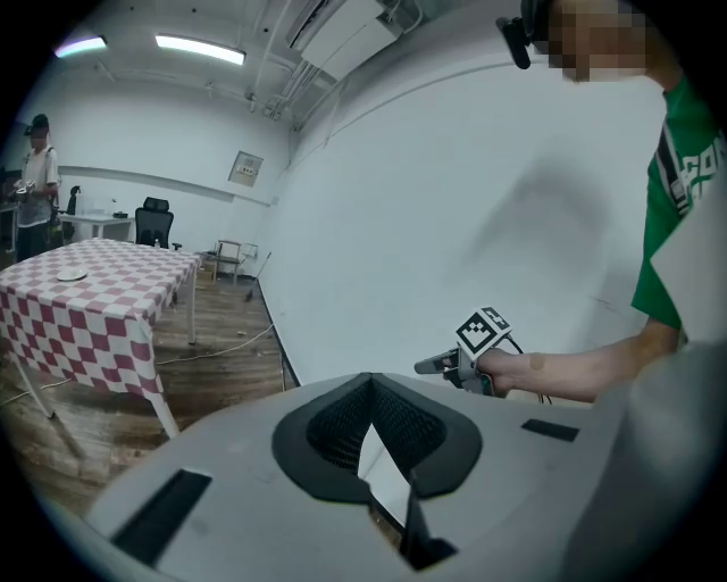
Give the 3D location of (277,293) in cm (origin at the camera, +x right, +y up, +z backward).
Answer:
(-97.3, -3.2, -174.8)

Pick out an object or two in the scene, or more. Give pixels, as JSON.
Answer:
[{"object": "pink checked cloth", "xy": [80, 300]}]

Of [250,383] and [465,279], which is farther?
[250,383]

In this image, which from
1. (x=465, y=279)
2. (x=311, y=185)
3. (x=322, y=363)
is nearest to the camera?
(x=465, y=279)

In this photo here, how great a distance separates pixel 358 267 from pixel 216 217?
3110 millimetres

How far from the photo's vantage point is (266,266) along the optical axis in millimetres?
2358

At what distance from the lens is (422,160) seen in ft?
1.970

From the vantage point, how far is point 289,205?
193.2 cm

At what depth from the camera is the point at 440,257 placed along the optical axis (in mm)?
521

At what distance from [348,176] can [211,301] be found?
85.71 inches

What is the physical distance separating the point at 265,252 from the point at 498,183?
2.954 meters

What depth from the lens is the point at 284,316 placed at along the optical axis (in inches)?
59.29

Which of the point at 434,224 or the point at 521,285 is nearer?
the point at 521,285

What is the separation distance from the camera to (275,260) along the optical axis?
6.583 feet

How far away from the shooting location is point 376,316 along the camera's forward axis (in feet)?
2.273

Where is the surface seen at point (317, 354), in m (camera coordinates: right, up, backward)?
(-0.305, -0.389, -1.000)

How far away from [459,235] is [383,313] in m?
0.387

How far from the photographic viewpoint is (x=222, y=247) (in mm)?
2385
